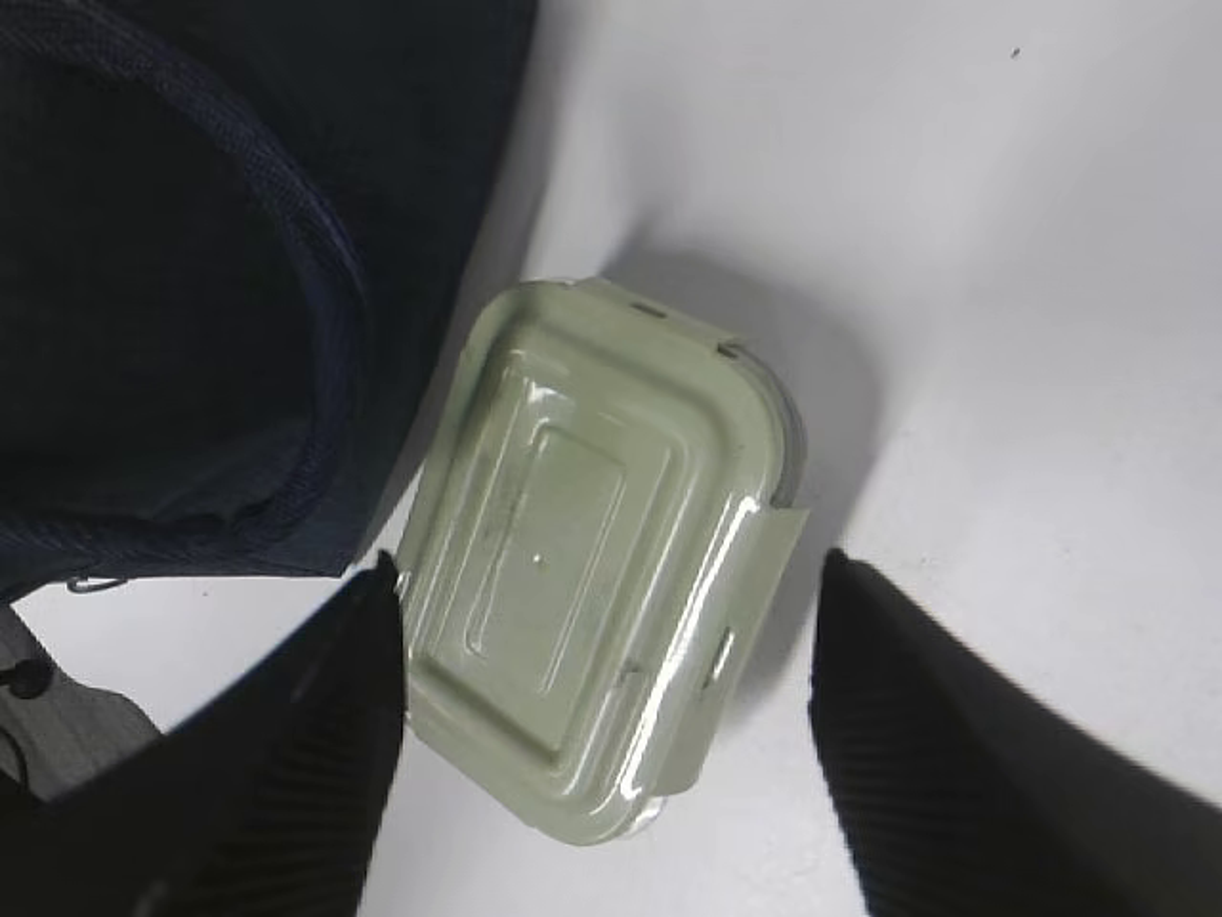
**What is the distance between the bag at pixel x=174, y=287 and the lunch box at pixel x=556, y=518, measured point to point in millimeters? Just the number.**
110

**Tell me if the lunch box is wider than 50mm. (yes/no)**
Yes

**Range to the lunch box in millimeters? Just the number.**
254

